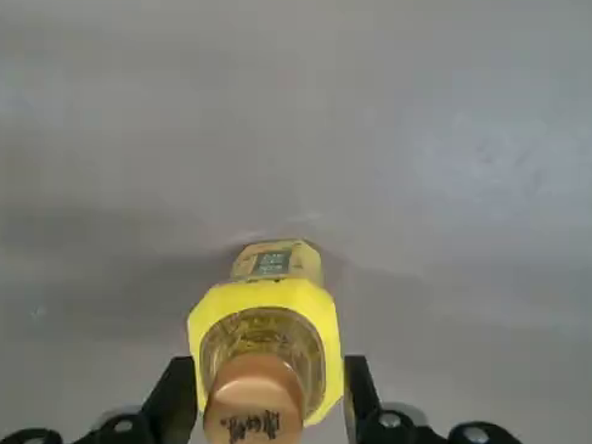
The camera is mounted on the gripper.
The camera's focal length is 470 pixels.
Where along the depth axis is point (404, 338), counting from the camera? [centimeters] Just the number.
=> 35.1
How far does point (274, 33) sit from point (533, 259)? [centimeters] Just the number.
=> 25.3
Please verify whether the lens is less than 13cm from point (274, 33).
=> no
